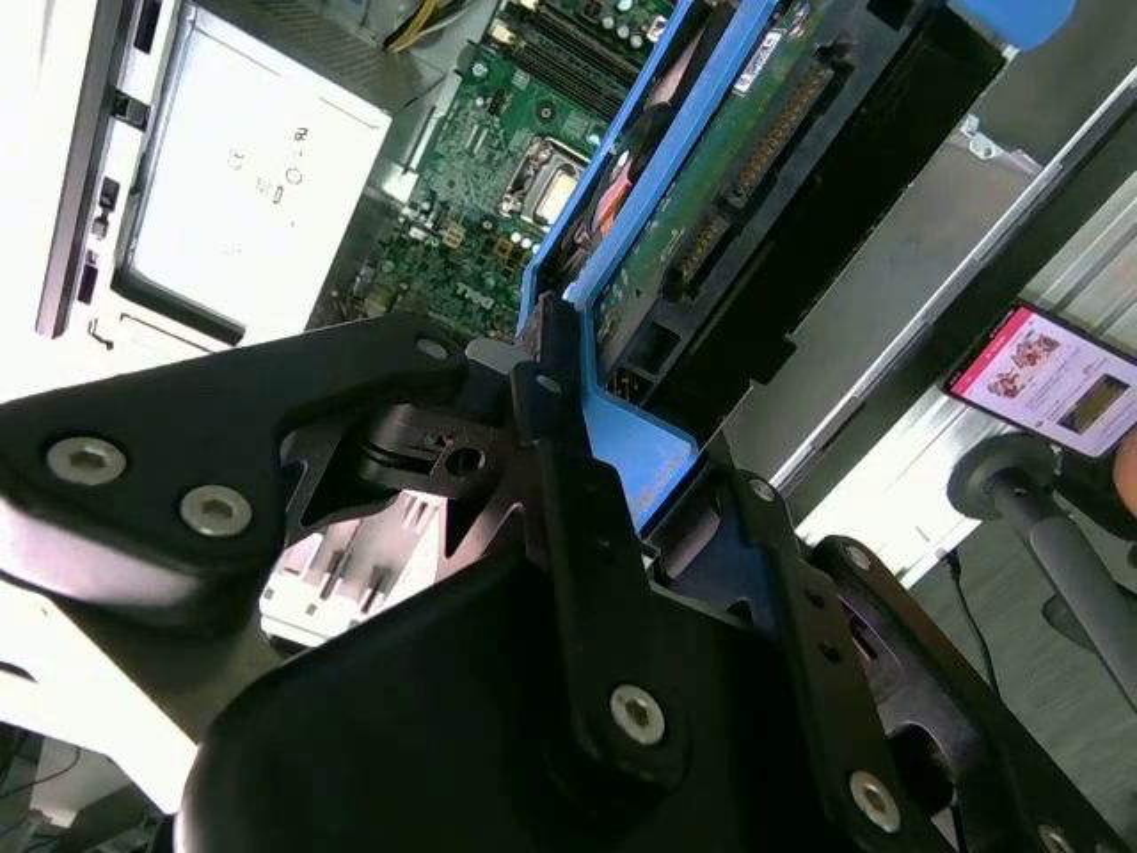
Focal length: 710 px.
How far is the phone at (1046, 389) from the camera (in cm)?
51.8
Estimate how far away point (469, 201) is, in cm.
42.9
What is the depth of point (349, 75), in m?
0.28
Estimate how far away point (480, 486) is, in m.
0.11
